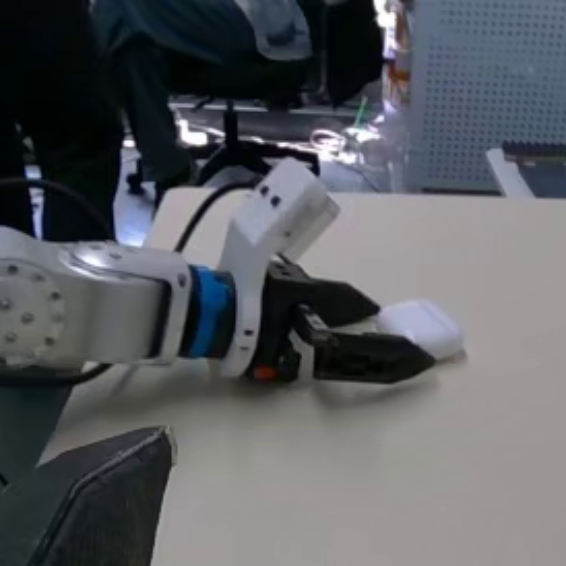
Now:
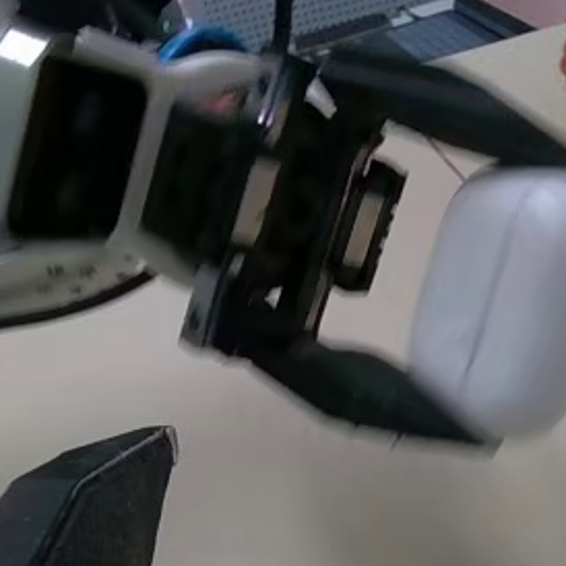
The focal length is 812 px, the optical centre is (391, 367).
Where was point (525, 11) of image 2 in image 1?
out of view
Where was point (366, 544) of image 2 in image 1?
out of view
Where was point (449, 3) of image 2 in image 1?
out of view
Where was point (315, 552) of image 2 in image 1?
out of view
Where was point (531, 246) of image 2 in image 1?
out of view
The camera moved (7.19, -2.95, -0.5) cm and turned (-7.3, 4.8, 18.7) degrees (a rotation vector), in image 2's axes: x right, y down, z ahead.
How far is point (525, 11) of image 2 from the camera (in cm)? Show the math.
In image 1: out of view, so can't triangulate
Estimated depth ≈ 100.1 cm
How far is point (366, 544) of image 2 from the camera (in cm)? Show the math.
In image 1: out of view, so can't triangulate
Estimated depth ≈ 32.8 cm
